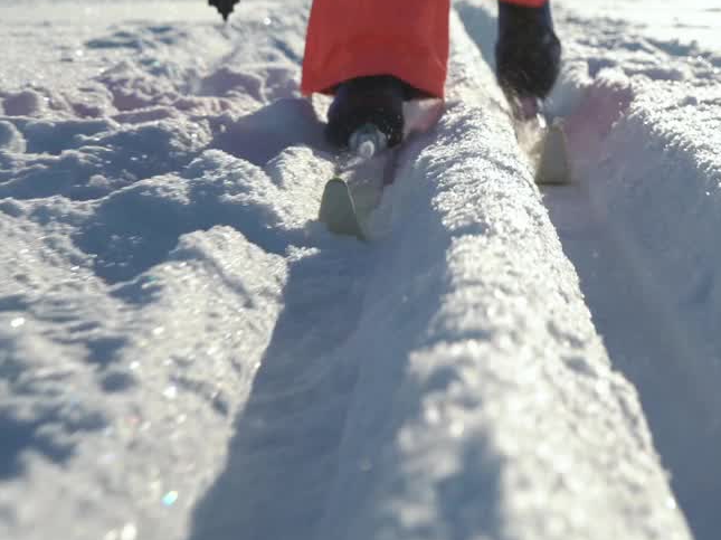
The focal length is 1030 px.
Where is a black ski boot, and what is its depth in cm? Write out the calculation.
Location: (527, 49)
Edges: (524, 6), (530, 97)
Apparent size = sqrt((530 - 524)^2 + (97 - 6)^2) = 91 px
True size ≈ 18.0 cm
Depth = focal length * true size / apparent size = 1030 * 18.0 / 91 = 203.7 cm
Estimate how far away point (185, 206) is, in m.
1.424
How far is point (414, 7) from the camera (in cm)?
176.5
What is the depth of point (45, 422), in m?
1.148
